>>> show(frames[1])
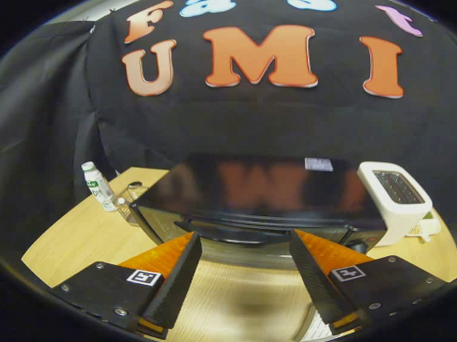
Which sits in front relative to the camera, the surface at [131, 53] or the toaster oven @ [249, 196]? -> the toaster oven @ [249, 196]
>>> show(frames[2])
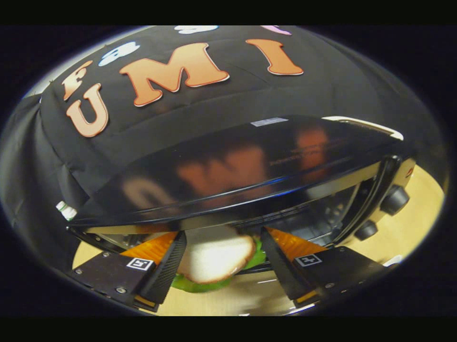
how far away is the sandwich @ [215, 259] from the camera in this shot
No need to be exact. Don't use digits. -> thirteen centimetres
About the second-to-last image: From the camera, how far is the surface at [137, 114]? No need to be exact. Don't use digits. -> eighty-four centimetres
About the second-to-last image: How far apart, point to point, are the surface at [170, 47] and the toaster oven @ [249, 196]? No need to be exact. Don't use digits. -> seventy-three centimetres
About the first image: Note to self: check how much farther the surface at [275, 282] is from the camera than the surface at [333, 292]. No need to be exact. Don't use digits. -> twenty-five centimetres
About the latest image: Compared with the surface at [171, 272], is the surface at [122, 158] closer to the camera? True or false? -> false
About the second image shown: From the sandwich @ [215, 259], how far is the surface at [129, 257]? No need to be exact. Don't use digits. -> nine centimetres
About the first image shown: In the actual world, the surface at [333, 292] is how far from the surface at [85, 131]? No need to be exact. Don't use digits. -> one hundred twenty-eight centimetres
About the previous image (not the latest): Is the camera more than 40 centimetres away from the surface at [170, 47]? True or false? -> true
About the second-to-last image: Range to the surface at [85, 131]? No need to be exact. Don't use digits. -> ninety-two centimetres
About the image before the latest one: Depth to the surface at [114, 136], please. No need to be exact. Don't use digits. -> ninety-eight centimetres
